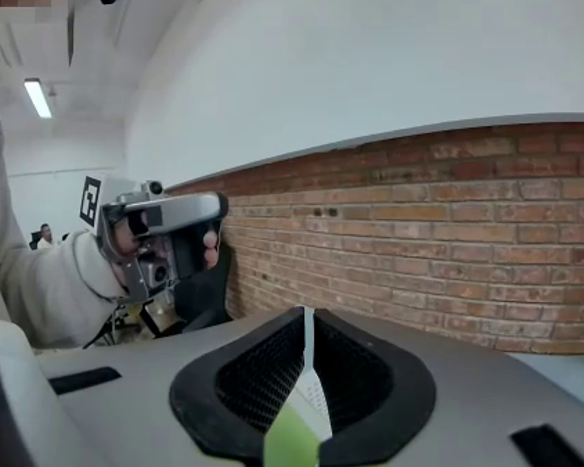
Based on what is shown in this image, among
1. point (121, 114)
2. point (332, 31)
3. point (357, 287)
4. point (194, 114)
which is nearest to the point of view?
point (332, 31)

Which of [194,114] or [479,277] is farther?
[194,114]

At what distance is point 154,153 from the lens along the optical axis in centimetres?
167.2

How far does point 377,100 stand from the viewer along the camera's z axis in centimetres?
40.9

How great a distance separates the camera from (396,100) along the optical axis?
0.38 m

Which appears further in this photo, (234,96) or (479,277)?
(234,96)

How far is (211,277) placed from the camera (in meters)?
1.24

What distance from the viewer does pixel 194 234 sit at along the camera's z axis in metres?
0.19

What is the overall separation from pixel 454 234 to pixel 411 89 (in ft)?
1.33

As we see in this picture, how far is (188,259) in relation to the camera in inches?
7.50

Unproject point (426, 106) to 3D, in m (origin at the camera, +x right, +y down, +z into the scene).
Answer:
(0.290, -0.267, 0.341)

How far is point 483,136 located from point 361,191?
0.39 m

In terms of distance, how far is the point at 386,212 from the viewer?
605mm

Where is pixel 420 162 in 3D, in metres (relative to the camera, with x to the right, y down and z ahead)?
(0.361, -0.192, 0.500)

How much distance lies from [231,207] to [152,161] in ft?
4.17

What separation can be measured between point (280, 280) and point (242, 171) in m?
0.58

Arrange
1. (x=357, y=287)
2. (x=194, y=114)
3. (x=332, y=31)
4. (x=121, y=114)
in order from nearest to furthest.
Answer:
(x=332, y=31) < (x=357, y=287) < (x=194, y=114) < (x=121, y=114)

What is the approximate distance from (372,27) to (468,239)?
62.4 centimetres

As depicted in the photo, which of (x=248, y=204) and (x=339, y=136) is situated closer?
(x=339, y=136)

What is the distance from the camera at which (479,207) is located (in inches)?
16.72

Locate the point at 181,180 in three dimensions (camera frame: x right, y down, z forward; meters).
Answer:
(-0.751, -0.340, 1.298)

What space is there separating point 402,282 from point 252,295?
2.886 ft

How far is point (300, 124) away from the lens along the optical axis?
57.1cm
